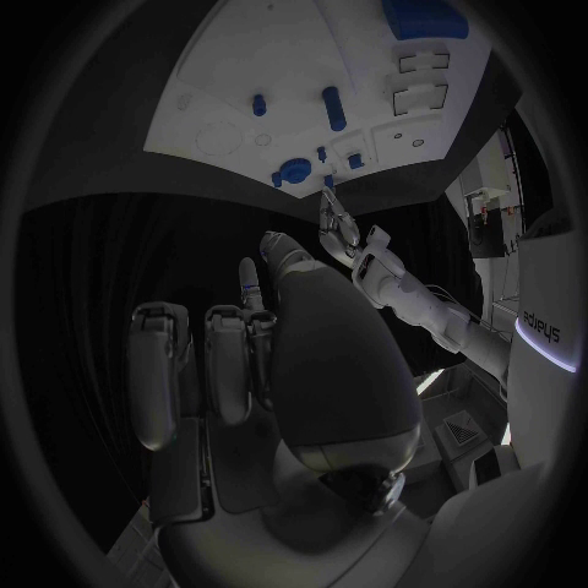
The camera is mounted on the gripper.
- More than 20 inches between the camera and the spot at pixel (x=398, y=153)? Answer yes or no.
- no
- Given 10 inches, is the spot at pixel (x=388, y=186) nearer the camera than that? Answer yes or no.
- no
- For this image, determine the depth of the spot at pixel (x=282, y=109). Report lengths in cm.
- The depth is 14.7 centimeters.
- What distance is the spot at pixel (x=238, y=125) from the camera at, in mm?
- Depth: 157 millimeters.
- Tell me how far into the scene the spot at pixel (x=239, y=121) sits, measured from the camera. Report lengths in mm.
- Approximately 152 millimeters.
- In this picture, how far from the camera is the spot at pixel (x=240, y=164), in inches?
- That's 9.5 inches.
